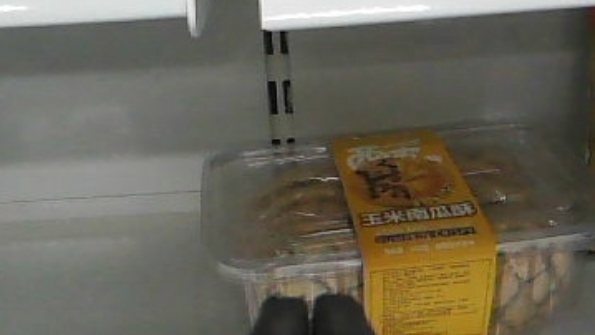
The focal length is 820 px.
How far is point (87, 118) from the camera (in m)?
0.63
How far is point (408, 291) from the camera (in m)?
0.44
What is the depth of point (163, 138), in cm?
64.0
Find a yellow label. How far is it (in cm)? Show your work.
Location: (400, 236)
Endpoints: (362, 255), (493, 227)
Size in pixels = √((493 - 362)² + (255 - 227)²) = 134 px
True size ≈ 7.3 cm
Distance from the camera = focal length × true size / size in pixels = 820 × 7.3 / 134 = 44.7 cm
